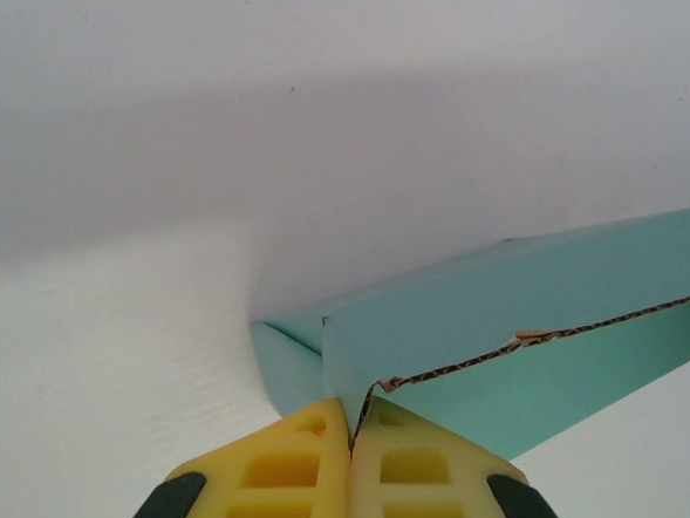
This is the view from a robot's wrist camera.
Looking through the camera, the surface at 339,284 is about 218 millimetres away.
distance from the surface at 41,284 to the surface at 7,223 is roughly 27 millimetres
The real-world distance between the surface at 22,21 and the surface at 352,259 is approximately 168 millimetres.
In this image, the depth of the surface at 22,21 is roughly 181 millimetres.
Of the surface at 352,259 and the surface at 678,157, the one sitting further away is the surface at 678,157.
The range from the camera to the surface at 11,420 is 173 millimetres.
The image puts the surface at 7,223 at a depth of 176 millimetres.
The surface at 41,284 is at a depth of 178 millimetres.
